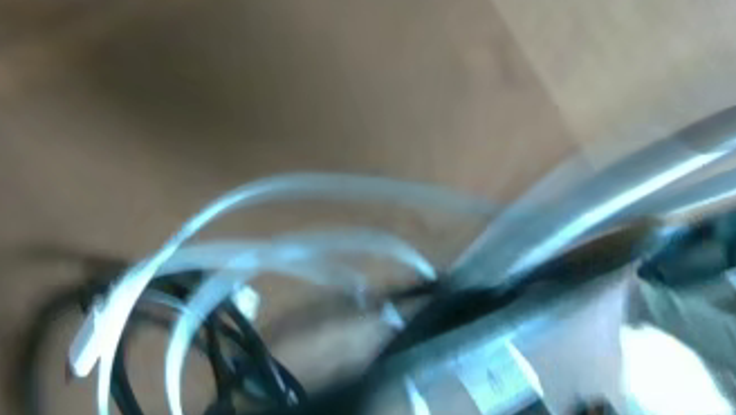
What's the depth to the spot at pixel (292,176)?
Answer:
~37.1 cm.
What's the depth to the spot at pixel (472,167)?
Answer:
~56.3 cm.
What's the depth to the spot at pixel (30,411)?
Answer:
~21.3 cm.
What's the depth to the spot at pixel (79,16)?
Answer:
~28.9 cm.
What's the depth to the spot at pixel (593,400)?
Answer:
~56.0 cm.
